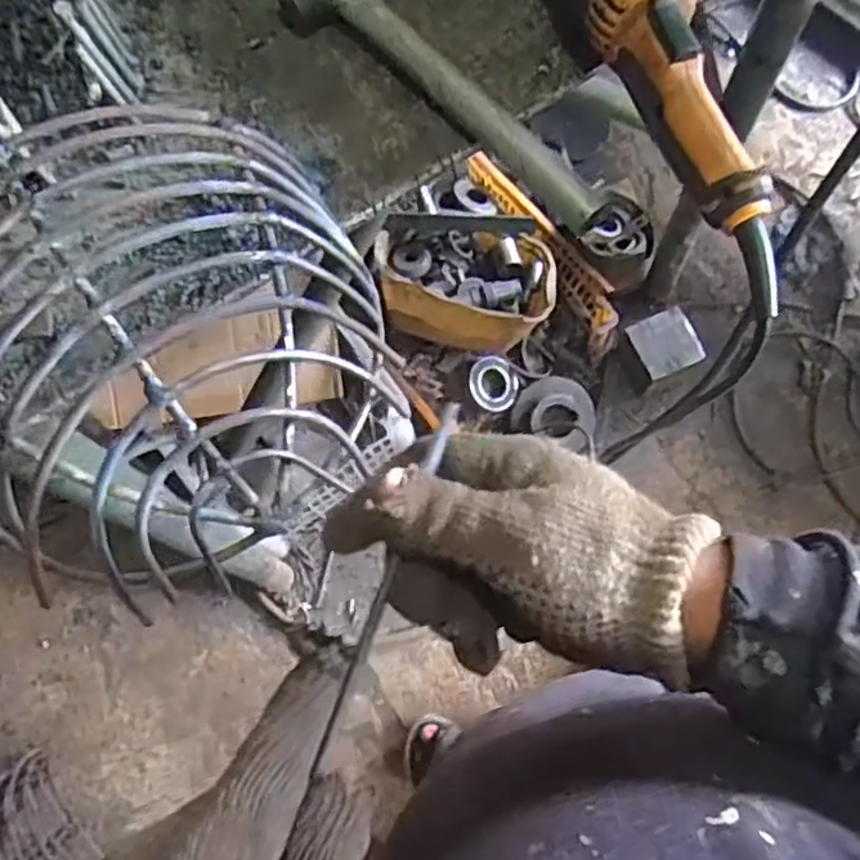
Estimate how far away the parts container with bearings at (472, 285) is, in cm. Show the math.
Edge pixels: (375, 275), (556, 296)
Actual span ≈ 28.3 cm
Span in the image = √((556 − 375)² + (296 − 275)²) = 182 px
Focal length ≈ 790 px
Distance from the camera = focal length × actual span / span in the image = 790 × 28.3 / 182 = 122.8 cm
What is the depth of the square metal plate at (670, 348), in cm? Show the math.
Edge pixels: (636, 355), (694, 329)
Actual span ≈ 10.4 cm
Span in the image = √((694 − 636)² + (355 − 329)²) = 64 px
Distance from the camera = focal length × actual span / span in the image = 790 × 10.4 / 64 = 128.4 cm
